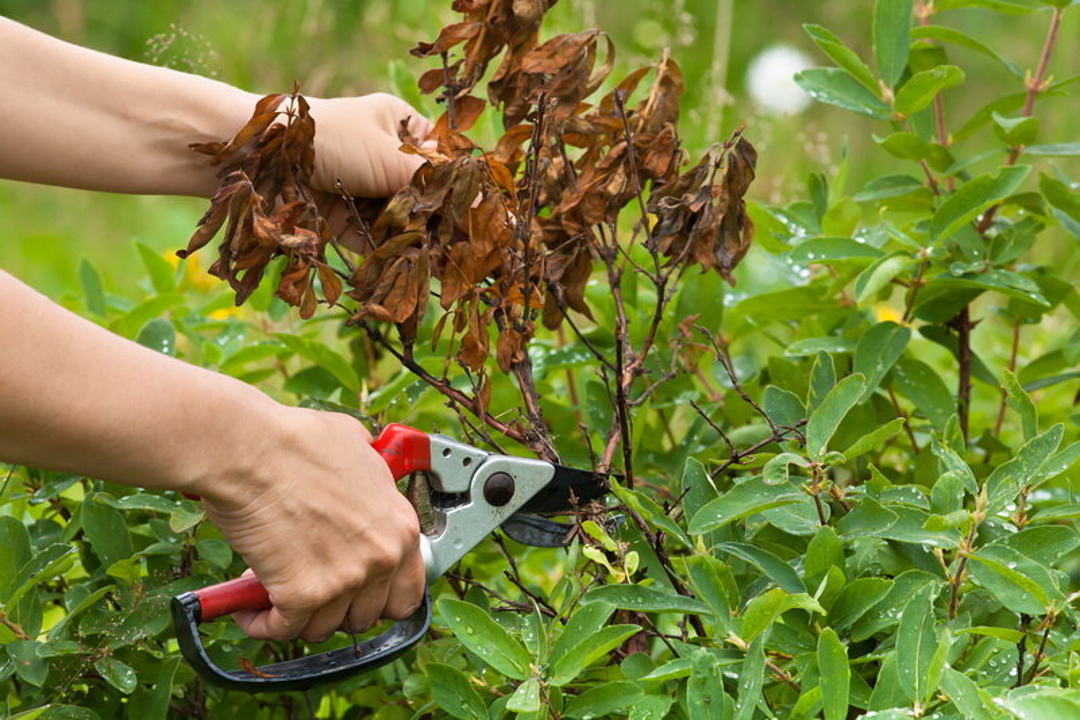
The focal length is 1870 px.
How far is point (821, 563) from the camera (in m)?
0.782
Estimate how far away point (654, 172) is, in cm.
89.6
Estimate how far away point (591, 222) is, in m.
0.885
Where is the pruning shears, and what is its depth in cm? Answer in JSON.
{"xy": [448, 534], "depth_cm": 87.0}
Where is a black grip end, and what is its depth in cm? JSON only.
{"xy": [301, 665], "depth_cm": 85.4}
